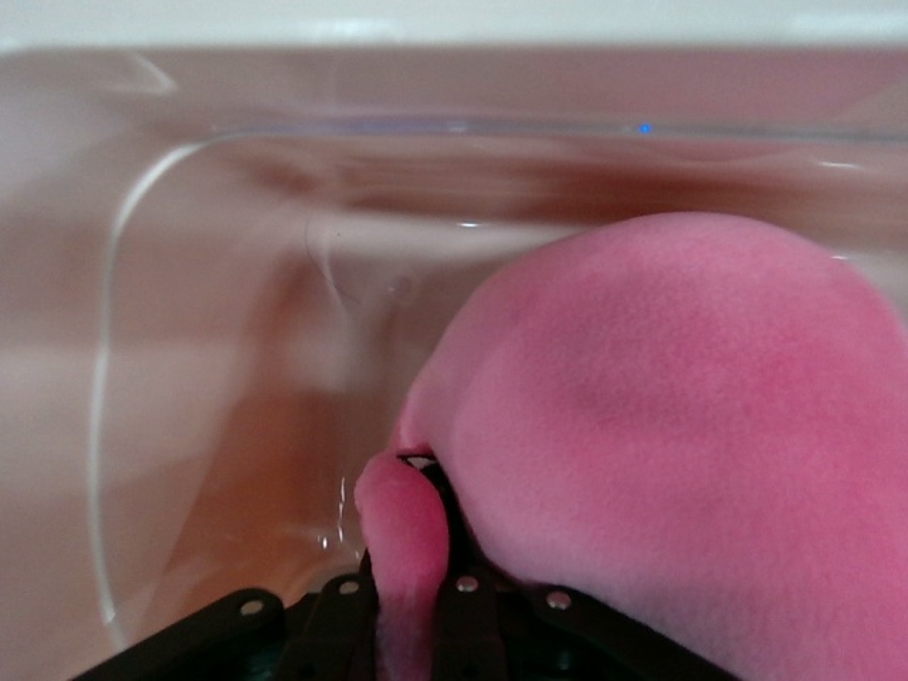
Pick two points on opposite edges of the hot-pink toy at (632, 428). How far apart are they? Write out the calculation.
True span ≈ 9.4 cm
Endpoints: (632, 220), (632, 616)
Span in the image = 616 − 220 = 396 px
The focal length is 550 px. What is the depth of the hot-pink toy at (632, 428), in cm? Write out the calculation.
Distance = focal length × true span ÷ span in the image = 550 × 9.4 ÷ 396 = 13.1 cm
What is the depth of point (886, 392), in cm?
12.3
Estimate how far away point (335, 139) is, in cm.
17.7
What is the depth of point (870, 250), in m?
0.17
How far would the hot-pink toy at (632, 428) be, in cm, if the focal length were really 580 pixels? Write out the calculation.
Distance = focal length × true span ÷ span in the image = 580 × 9.4 ÷ 396 = 13.8 cm
